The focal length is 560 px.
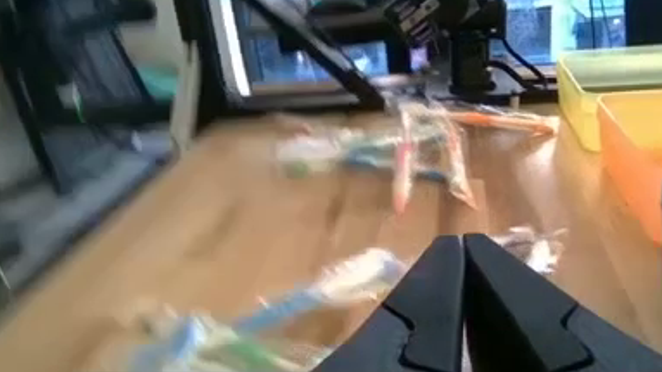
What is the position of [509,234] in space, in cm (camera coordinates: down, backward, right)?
(3.9, -43.2, 14.2)

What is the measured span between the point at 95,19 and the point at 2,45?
0.14 m

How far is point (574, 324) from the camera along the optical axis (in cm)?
6.5

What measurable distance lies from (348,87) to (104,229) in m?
0.35

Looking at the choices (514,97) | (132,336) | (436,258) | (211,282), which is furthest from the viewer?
(514,97)

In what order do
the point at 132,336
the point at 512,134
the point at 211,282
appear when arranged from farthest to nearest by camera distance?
the point at 512,134, the point at 211,282, the point at 132,336

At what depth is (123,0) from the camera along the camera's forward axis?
1.00 metres

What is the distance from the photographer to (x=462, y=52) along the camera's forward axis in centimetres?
70.4

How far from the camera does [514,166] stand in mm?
548

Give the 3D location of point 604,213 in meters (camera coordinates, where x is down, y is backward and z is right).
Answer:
(0.024, -0.447, 0.231)

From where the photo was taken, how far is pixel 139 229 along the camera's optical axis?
1.782ft

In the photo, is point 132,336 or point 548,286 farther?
point 132,336

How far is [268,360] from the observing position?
341 millimetres

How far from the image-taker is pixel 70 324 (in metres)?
0.42

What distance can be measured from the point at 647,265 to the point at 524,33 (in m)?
3.23

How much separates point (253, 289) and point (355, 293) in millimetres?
80

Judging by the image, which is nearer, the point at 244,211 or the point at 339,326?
the point at 339,326

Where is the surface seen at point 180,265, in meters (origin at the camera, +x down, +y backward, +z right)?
(0.062, -0.472, -0.116)

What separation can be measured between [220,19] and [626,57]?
53.6cm

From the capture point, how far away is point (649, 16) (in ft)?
9.44

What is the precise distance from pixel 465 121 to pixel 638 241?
0.850 feet

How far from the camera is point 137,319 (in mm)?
413

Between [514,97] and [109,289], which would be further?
[514,97]
